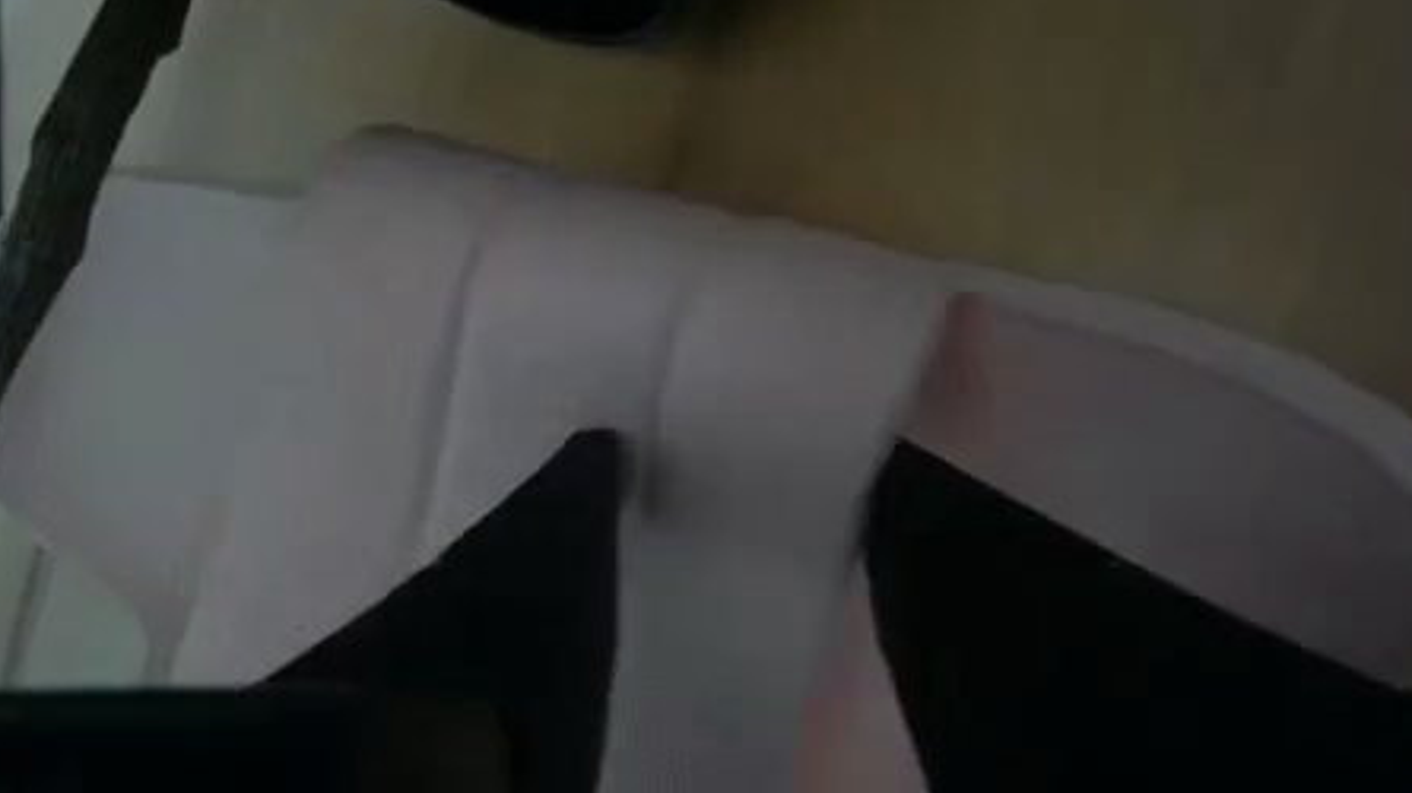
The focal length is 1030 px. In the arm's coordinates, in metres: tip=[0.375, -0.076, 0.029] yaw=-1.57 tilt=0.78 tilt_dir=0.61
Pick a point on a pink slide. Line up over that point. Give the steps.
Pink slide: pixel (706, 420)
Going straight down, the gripper lands at: (753, 494)
Offset right in the picture ≈ -0.005 m
Offset up in the picture ≈ 0.008 m
Picture right, in the arm's axes = (cos(yaw), sin(yaw)) = (cos(-1.57), sin(-1.57)) = (0.001, -1.000)
Picture up, in the arm's axes = (-sin(yaw), cos(yaw)) = (1.000, 0.001)
Move = offset right * picture right + offset up * picture up = -0.005 * (0.001, -1.000) + 0.008 * (1.000, 0.001) = (0.008, 0.005) m
Goal = tip + move = (0.375, -0.076) + (0.008, 0.005) = (0.383, -0.071) m
Length of the move = sqrt(0.008^2 + 0.005^2) = 0.009 m
Lined up before the move (within 0.02 m)? 0.009 < 0.02, so yes
